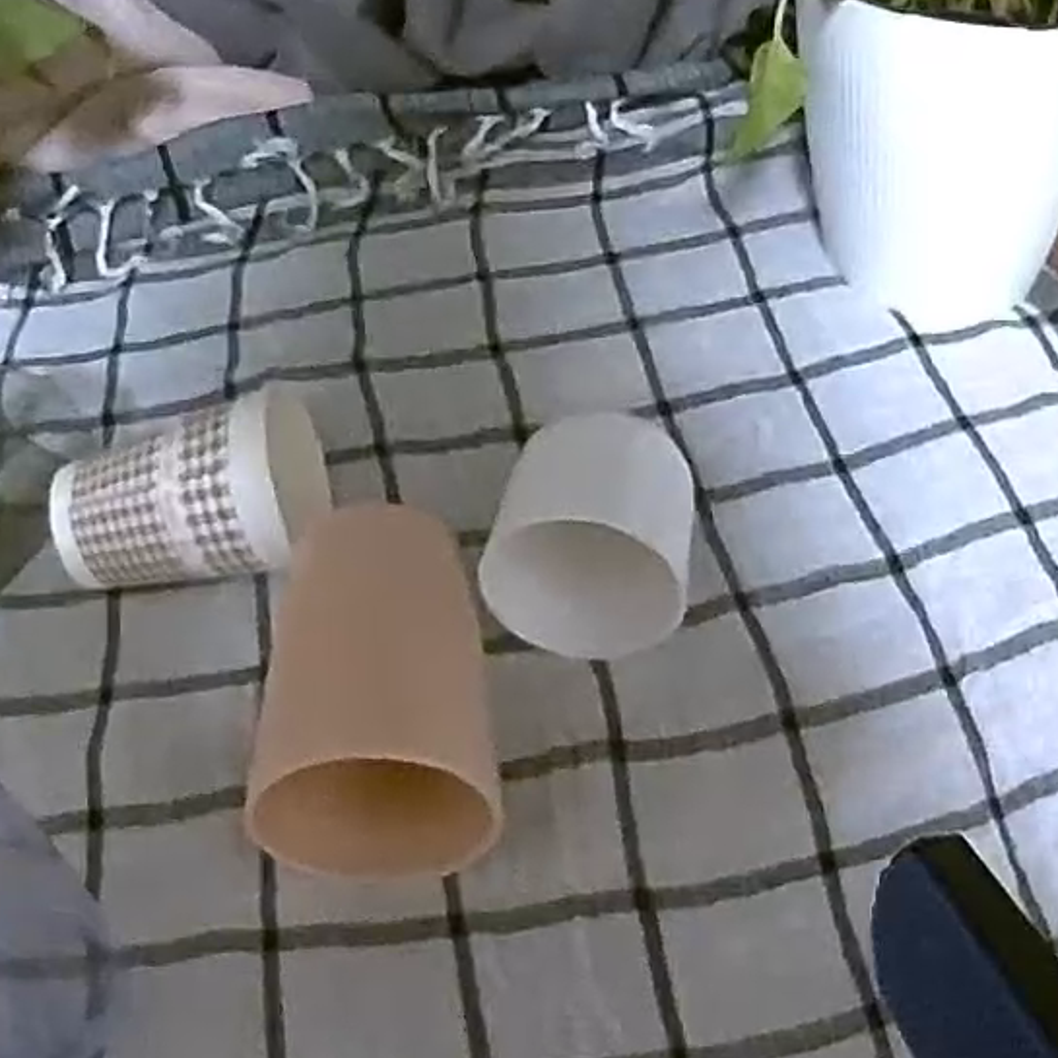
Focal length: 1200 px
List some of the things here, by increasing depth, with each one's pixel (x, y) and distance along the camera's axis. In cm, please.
- beige cup: [373, 754], 31.2 cm
- white cup: [587, 556], 38.2 cm
- patterned paper cup: [230, 488], 40.8 cm

